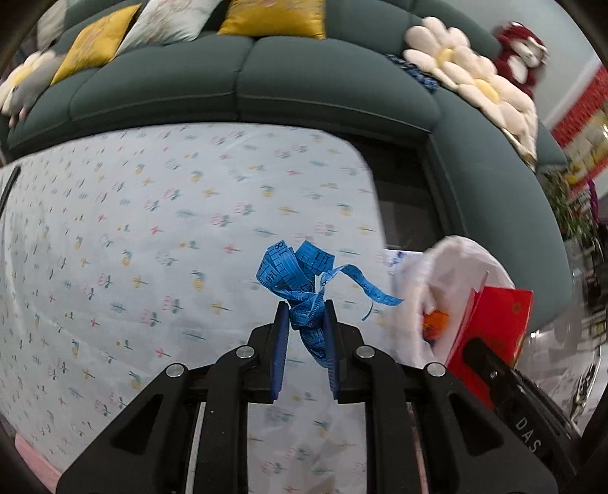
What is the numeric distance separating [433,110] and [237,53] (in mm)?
700

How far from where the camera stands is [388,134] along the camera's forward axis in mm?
721

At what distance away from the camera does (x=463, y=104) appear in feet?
2.27

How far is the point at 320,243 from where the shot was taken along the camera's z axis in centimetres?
26.3

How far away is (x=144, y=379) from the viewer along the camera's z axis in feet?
0.54

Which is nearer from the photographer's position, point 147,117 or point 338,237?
point 338,237

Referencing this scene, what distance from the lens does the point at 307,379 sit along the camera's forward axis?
7.89 inches

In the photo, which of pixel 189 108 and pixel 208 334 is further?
pixel 189 108

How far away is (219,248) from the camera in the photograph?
9.36 inches

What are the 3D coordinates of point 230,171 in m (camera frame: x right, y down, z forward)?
(-0.096, -0.097, 0.281)

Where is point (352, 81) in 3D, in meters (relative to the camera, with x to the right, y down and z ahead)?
(0.145, -0.506, 0.576)

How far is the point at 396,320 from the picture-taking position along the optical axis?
233mm

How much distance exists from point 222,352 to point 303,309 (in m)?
0.13

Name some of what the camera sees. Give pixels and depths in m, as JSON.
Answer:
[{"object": "blue tape measure", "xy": [300, 273], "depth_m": 0.108}, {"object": "tabletop", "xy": [152, 228], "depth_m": 0.230}]

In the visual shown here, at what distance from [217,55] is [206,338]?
31.31 inches

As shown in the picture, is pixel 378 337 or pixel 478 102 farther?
pixel 478 102

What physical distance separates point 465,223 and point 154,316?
698 mm

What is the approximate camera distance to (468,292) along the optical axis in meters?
0.34
